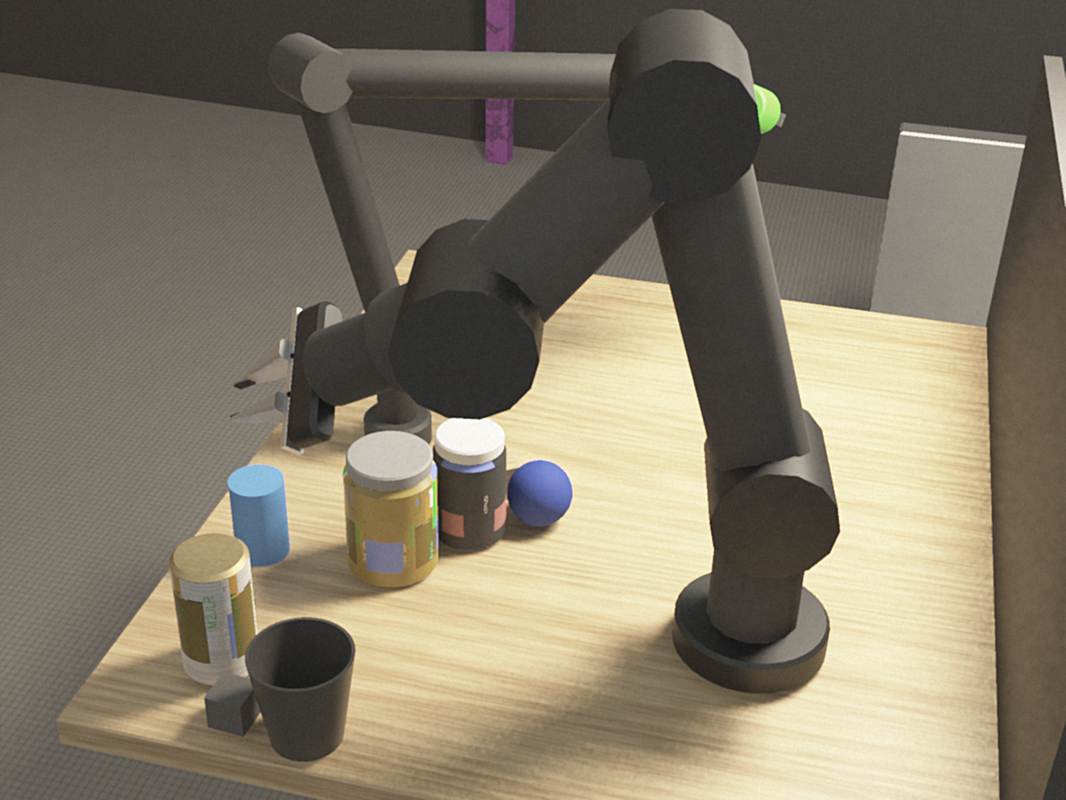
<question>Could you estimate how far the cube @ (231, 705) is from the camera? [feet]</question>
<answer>3.9</answer>
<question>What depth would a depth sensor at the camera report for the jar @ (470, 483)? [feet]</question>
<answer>4.5</answer>
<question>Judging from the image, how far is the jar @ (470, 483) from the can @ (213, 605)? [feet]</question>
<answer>0.9</answer>
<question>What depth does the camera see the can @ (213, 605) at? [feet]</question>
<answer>3.9</answer>
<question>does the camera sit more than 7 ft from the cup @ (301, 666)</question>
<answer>nope</answer>
